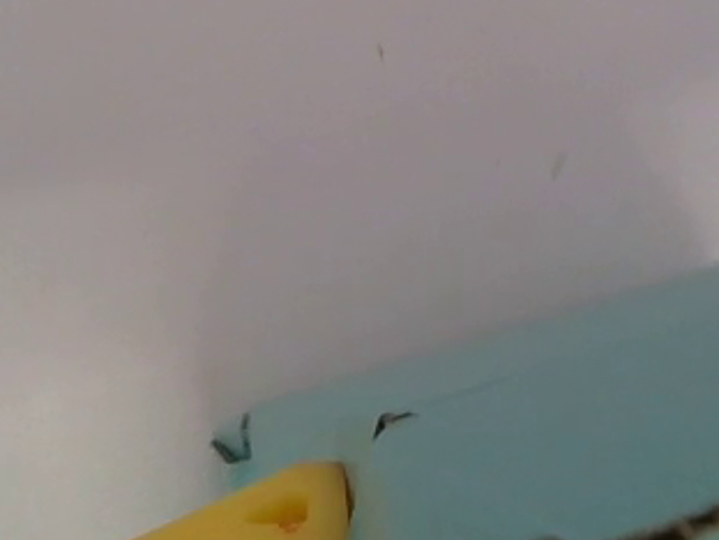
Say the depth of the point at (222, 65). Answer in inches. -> 9.3
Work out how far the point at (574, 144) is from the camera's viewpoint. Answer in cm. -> 26.1
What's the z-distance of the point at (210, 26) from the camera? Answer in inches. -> 9.3
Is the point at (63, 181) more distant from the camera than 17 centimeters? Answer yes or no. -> yes
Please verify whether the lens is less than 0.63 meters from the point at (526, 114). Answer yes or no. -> yes
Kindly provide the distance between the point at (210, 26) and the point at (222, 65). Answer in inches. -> 0.5
